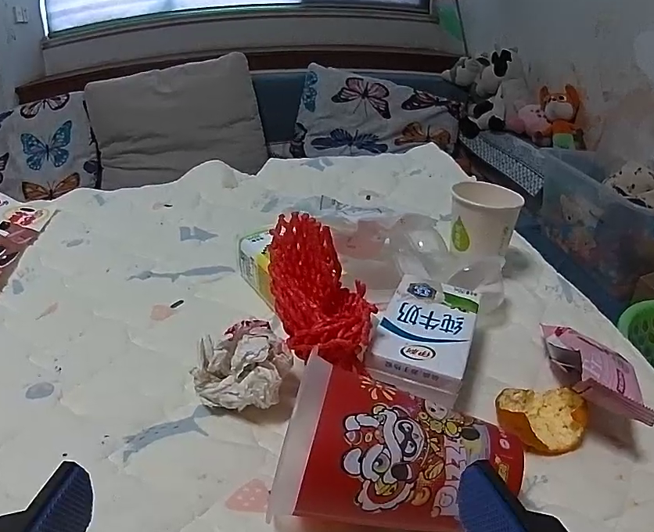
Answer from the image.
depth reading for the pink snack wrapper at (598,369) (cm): 25.7
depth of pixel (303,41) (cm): 228.1
